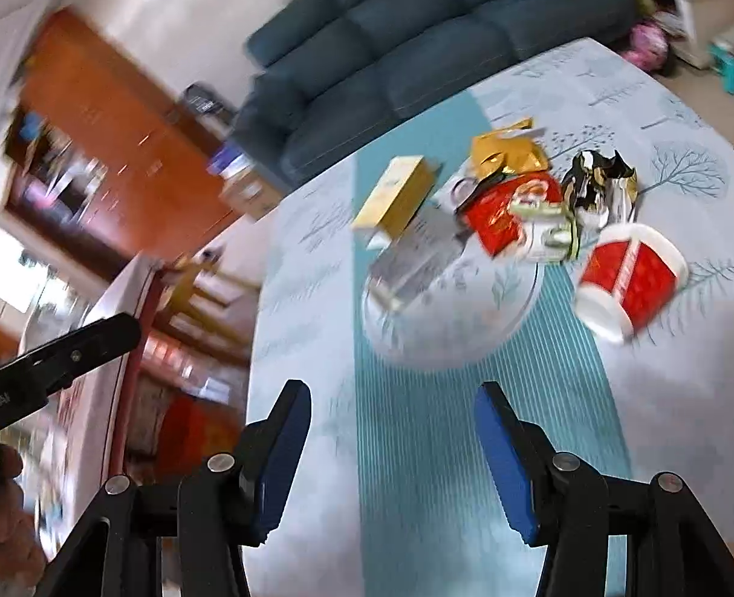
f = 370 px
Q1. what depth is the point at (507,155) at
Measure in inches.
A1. Approx. 14.6 in

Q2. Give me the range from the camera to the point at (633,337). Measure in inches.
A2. Approx. 9.1 in

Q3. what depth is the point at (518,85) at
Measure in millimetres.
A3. Approx. 461 mm

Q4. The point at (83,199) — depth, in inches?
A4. Approx. 99.2 in

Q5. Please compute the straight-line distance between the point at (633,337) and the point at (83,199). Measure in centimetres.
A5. Approx. 369.6 cm

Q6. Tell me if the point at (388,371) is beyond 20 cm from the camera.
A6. Yes

